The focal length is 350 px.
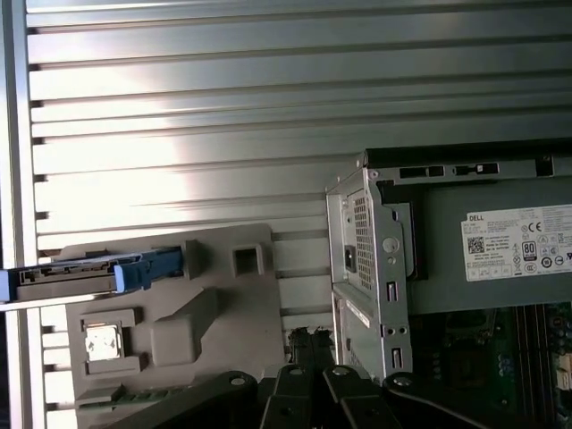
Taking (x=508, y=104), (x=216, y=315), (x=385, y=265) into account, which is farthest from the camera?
(x=508, y=104)

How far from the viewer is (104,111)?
1.227ft

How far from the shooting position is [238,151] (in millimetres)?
376

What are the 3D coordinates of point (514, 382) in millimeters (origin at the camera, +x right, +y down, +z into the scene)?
(233, 167, 356)

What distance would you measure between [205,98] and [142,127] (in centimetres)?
7.3

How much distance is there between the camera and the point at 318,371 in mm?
126

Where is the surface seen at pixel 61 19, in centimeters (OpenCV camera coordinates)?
(-24.2, -21.5, 37.6)

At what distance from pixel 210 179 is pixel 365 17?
0.24m

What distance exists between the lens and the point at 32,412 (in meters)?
0.36

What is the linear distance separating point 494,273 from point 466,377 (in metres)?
0.19

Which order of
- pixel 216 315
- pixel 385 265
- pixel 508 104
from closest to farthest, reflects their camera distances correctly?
pixel 385 265, pixel 216 315, pixel 508 104

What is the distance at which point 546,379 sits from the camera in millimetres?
355

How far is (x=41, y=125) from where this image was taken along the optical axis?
0.37m

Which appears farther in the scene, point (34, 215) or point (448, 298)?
point (34, 215)

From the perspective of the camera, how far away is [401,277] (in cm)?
20.2

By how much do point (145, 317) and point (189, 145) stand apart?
18.4cm

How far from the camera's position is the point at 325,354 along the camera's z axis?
14.1cm

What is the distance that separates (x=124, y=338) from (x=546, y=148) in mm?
391

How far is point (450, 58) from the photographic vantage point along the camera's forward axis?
1.262ft

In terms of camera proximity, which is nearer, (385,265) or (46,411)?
(385,265)

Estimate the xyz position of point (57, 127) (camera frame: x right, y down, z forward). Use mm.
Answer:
(-243, -97, 372)

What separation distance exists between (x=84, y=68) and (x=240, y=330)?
0.32 m

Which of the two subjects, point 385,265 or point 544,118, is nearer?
point 385,265
